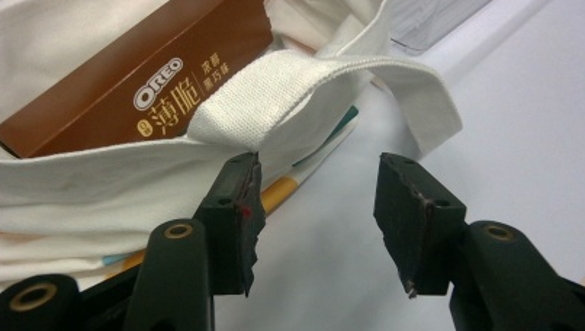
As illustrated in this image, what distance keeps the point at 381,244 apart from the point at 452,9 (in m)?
0.250

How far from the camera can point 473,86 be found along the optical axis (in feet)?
0.803

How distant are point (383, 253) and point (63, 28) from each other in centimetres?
27.9

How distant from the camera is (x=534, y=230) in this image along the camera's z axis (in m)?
0.180

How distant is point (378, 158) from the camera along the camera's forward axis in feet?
0.712

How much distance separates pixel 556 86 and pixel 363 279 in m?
0.212

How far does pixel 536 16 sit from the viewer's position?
0.936ft

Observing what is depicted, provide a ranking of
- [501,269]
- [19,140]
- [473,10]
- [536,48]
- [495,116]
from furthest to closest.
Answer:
[473,10] → [536,48] → [495,116] → [19,140] → [501,269]

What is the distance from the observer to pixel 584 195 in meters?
0.189

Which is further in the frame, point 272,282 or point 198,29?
point 198,29

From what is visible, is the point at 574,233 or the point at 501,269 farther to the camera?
the point at 574,233

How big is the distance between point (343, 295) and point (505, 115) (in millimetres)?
174

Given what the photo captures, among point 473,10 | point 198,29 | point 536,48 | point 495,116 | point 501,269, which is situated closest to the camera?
point 501,269

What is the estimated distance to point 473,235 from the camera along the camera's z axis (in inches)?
2.71

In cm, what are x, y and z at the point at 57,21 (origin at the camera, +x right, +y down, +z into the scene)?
(-17.5, -10.8, 23.3)

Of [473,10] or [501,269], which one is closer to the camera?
[501,269]

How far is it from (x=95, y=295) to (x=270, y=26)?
24.3 centimetres

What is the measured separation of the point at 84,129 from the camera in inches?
6.65

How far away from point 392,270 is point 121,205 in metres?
0.151

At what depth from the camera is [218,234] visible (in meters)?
0.076

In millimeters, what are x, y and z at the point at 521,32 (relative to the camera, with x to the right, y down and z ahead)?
(200, -116, 275)

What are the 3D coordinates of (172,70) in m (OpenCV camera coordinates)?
(-0.076, -0.060, 0.198)

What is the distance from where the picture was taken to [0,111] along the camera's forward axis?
0.697 feet
